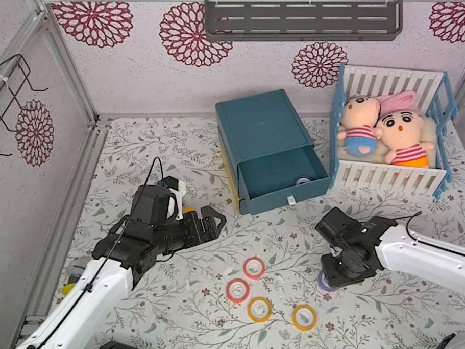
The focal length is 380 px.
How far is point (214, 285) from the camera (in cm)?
89.1
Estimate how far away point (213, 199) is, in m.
1.04
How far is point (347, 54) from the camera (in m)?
1.13
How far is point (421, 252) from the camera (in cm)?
55.5
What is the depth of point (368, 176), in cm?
101.9
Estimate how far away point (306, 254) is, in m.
0.94
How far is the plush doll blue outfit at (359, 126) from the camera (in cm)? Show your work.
Opposite edges: (356, 156), (362, 95)
Actual span ≈ 17.1 cm
Apparent span = √((362 − 356)² + (156 − 95)²) = 61 px
Distance = focal length × actual span ÷ apparent span = 380 × 17.1 ÷ 61 = 106.5 cm
